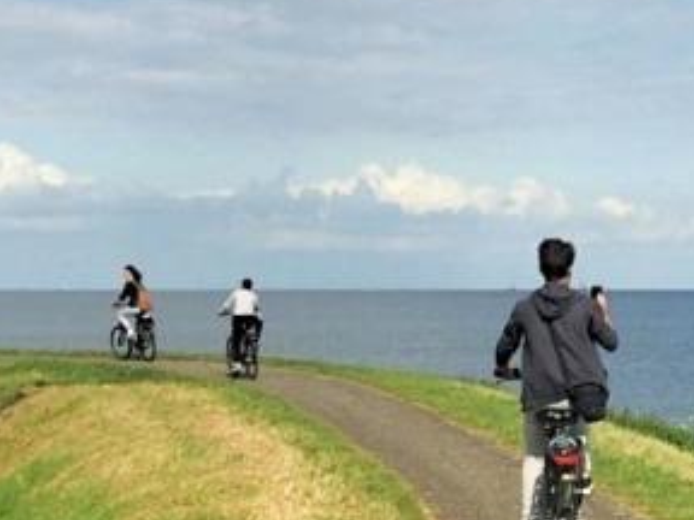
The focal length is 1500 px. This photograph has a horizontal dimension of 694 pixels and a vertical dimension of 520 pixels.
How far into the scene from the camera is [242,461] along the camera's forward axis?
22748 mm

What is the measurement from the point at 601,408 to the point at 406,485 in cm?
759

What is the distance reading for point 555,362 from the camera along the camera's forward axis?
44.0 feet

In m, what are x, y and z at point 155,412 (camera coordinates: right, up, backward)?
(-3.75, -3.01, -29.60)

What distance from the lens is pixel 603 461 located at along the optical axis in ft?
75.3

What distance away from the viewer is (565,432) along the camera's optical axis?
13497 mm

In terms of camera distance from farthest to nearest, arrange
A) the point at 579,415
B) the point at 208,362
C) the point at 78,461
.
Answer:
1. the point at 208,362
2. the point at 78,461
3. the point at 579,415

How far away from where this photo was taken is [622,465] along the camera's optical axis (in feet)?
73.4

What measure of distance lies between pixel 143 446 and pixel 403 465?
18.7ft

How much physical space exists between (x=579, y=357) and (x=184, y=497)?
931 centimetres

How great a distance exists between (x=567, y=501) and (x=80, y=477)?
14309 millimetres

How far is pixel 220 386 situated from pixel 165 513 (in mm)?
13100

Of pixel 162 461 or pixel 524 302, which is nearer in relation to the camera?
pixel 524 302

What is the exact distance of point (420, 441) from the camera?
25.6 meters

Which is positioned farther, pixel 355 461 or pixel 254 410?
pixel 254 410

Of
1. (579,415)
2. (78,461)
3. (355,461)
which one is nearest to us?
(579,415)

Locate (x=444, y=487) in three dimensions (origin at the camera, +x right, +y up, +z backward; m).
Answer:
(1.34, -3.12, -20.43)

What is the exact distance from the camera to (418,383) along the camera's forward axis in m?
36.9

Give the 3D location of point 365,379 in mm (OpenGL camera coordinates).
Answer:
(471, -3072, -38555)

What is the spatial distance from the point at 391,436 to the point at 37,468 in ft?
23.4

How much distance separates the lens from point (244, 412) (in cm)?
2837

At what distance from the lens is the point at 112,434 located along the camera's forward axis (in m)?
28.5

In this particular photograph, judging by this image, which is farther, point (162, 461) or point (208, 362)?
point (208, 362)
